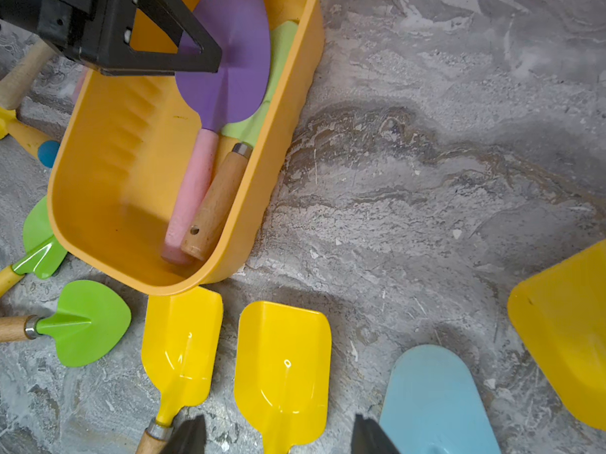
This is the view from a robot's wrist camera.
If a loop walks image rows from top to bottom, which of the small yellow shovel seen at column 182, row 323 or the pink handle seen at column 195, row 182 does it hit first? The pink handle.
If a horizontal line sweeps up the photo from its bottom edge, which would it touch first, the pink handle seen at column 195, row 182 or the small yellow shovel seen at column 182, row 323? The small yellow shovel.
